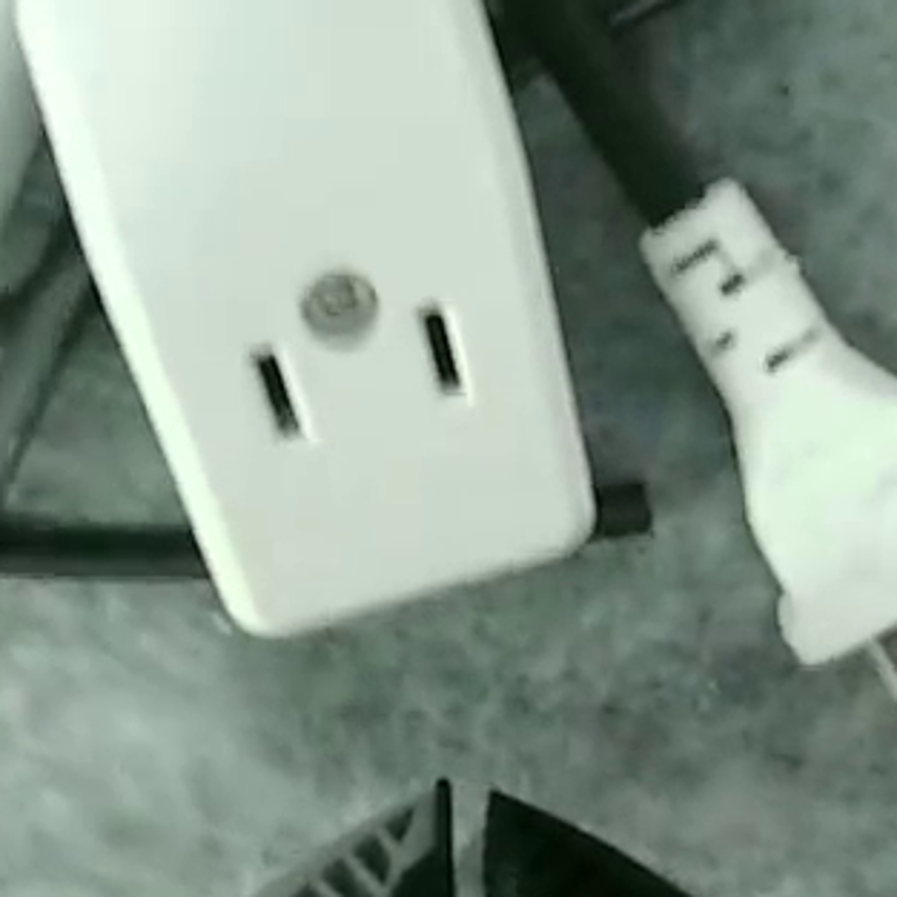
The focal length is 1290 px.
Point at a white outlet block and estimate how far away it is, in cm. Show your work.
Position in the image: (333, 279)
Endpoints: (107, 309), (531, 187)
Span in the image = √((531 - 107)² + (309 - 187)²) = 441 px
Actual span ≈ 3.0 cm
Distance = focal length × actual span / span in the image = 1290 × 3.0 / 441 = 8.8 cm
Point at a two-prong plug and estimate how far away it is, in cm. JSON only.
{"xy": [864, 494], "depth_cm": 10.7}
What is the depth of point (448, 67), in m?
0.084
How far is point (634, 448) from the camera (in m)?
0.118
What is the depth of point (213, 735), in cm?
12.7
